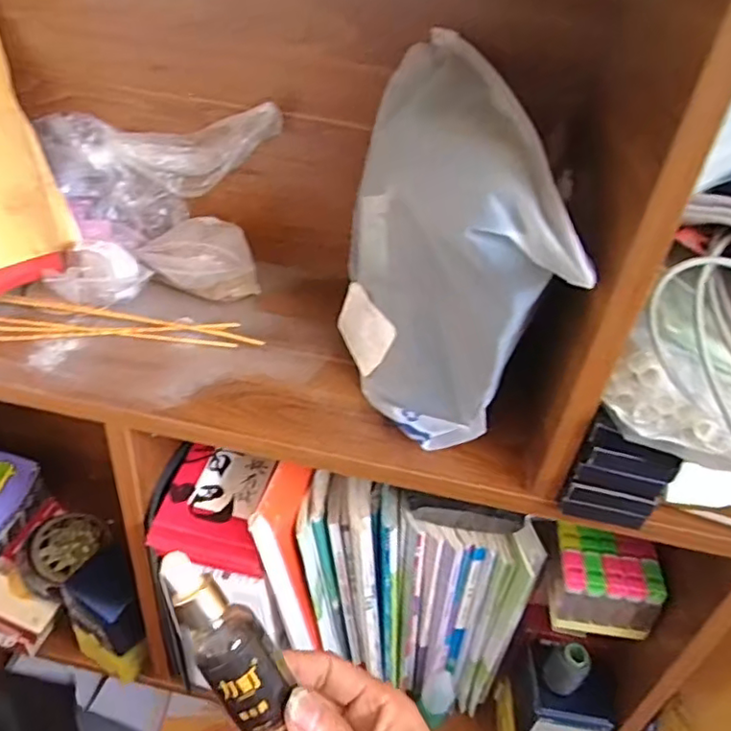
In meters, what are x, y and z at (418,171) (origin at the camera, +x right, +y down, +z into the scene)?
(0.031, -0.114, 0.348)

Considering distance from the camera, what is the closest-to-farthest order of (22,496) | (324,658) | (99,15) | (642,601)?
(324,658) < (642,601) < (99,15) < (22,496)

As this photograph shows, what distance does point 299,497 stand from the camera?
1.565 feet

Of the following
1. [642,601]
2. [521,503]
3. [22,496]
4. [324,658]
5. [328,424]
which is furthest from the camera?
[22,496]

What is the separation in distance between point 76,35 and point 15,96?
7.4 cm

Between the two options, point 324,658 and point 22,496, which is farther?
point 22,496

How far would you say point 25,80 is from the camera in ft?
1.71

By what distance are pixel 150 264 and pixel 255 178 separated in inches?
4.96

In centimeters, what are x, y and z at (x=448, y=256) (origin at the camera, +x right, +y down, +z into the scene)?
(4.8, -6.2, 34.1)

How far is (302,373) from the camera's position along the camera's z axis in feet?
1.50

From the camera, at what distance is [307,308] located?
0.53m

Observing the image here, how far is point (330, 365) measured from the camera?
1.527 ft

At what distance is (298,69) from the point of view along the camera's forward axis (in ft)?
1.61

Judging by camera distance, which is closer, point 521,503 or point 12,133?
point 521,503

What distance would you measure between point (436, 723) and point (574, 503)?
36.8 centimetres

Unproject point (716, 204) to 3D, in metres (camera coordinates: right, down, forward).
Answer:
(0.211, -0.097, 0.358)

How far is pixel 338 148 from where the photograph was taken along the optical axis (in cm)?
50.3

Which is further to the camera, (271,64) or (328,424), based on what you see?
(271,64)

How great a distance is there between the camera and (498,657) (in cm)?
55.4

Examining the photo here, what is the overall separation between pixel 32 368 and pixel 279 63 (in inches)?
12.24

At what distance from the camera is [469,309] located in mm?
347

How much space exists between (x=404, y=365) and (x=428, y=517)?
0.17 m

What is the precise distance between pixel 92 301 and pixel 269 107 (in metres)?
0.21
